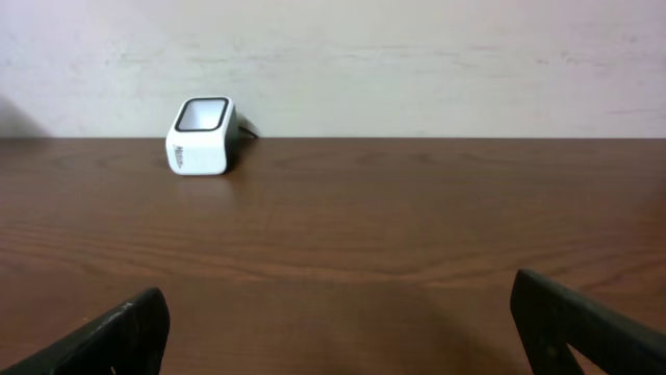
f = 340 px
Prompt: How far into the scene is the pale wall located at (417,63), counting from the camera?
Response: 20.9 inches.

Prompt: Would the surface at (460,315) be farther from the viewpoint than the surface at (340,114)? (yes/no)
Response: No.

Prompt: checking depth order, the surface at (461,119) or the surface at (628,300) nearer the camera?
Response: The surface at (628,300).

